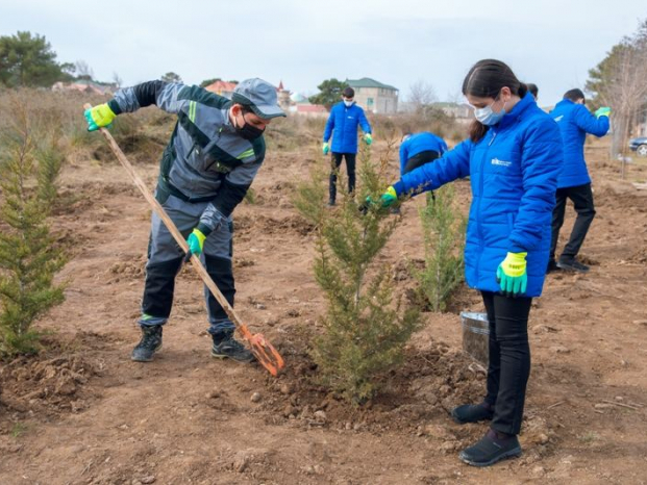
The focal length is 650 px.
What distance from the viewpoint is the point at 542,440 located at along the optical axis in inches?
135

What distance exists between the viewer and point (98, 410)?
3666 mm

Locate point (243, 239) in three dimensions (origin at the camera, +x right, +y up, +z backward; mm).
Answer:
(-1099, 36, -8813)

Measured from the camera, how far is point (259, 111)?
380 cm

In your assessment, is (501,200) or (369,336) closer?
(501,200)

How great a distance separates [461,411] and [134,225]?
6.86 meters

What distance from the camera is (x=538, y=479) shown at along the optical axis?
3103 millimetres

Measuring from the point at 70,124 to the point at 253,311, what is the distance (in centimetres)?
1238

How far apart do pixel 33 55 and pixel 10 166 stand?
37610 millimetres

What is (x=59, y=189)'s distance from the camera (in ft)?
36.9

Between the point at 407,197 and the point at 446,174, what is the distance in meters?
0.25

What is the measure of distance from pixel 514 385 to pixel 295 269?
14.3ft

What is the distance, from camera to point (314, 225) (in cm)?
948

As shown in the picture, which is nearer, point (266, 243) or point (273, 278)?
point (273, 278)

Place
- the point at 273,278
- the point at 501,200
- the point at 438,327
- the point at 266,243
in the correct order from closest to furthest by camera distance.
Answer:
the point at 501,200 < the point at 438,327 < the point at 273,278 < the point at 266,243

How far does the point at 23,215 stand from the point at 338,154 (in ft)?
23.9

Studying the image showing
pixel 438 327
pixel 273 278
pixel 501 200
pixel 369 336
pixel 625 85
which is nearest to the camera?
pixel 501 200

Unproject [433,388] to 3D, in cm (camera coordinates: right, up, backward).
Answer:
(68, -91, -401)

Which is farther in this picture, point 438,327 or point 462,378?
point 438,327

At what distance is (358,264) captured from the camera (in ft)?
11.7

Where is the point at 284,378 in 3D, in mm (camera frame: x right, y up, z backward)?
(-249, -876, -4152)

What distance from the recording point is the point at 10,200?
3990mm

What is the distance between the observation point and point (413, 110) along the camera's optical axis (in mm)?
45378
